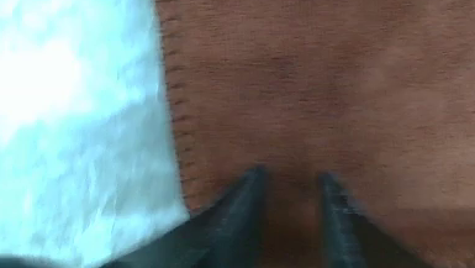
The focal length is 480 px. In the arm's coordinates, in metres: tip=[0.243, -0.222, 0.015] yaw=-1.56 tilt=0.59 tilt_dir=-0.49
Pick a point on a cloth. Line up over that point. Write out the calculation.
Cloth: at (407, 9)
Spot straight below the gripper: (284, 175)
Offset right in the picture ≈ 0.038 m
Offset up in the picture ≈ 0.051 m
Picture right, in the arm's axes = (cos(yaw), sin(yaw)) = (cos(-1.56), sin(-1.56)) = (0.011, -1.000)
Picture up, in the arm's axes = (-sin(yaw), cos(yaw)) = (1.000, 0.011)
Move = offset right × picture right + offset up × picture up = 0.038 × (0.011, -1.000) + 0.051 × (1.000, 0.011) = (0.051, -0.037) m
Goal = tip + move = (0.243, -0.222) + (0.051, -0.037) = (0.294, -0.259) m
Length of the move = √(0.051² + (-0.037)²) = 0.063 m
Lined up already (within 0.02 m)? 0.063 ≥ 0.02, so no
